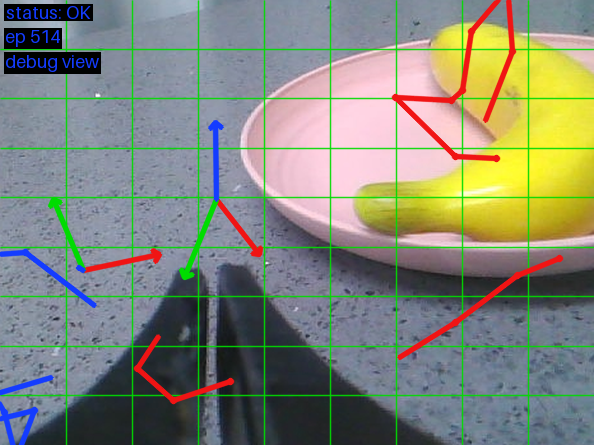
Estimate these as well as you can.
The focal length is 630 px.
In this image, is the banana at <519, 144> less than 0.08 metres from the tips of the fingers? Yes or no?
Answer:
No
